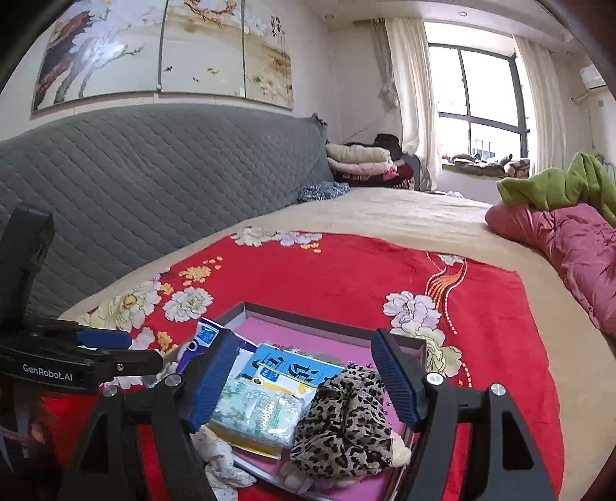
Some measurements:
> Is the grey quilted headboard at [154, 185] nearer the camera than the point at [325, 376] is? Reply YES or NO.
NO
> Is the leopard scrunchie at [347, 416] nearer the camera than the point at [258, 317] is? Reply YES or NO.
YES
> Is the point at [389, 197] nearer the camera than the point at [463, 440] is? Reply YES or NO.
NO
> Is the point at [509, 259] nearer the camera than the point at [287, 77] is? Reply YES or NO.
YES
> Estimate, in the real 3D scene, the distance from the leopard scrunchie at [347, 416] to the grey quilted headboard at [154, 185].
~32.1 inches
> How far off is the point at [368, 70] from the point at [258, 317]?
approx 118.9 inches
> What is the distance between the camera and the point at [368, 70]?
Maybe 77.9 inches.
